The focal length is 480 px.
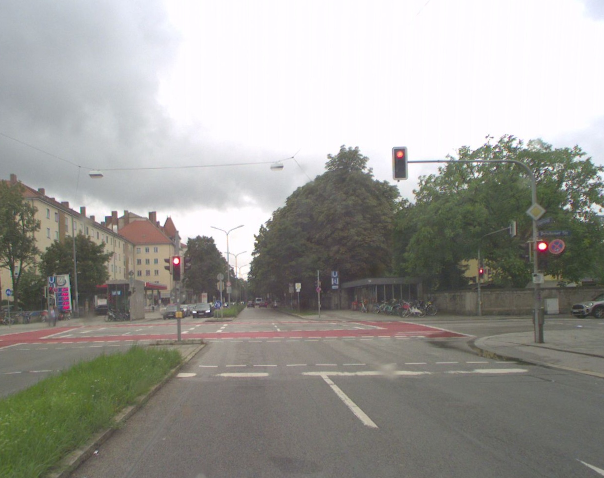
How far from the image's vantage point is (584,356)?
11.9 meters

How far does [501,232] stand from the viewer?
35.8 meters

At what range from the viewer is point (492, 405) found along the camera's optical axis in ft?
22.5

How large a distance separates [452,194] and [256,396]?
102 ft

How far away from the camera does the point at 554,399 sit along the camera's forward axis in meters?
7.36

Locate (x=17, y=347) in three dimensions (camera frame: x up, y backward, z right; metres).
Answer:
(-4.21, -17.55, -11.47)

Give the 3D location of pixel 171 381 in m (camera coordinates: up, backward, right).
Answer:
(-2.61, -8.45, -2.47)

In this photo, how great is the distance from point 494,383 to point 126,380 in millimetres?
6300

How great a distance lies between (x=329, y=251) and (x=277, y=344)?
1606 inches

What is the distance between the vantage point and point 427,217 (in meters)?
35.2

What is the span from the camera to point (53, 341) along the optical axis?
19816mm

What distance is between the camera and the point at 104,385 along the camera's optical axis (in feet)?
19.6

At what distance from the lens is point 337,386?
821cm

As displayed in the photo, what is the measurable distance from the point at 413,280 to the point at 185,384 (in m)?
34.5

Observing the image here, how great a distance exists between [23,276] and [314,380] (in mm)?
59038

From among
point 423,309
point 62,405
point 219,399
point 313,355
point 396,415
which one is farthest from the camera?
point 423,309

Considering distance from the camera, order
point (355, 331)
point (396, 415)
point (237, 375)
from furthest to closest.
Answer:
point (355, 331) → point (237, 375) → point (396, 415)

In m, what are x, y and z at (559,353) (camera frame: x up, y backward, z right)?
(-2.86, -12.46, 6.25)

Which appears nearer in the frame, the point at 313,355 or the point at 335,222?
the point at 313,355

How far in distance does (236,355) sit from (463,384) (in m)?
6.21

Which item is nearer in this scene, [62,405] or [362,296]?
[62,405]

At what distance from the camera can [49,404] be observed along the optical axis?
4.85 meters

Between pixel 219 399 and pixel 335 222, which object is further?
pixel 335 222
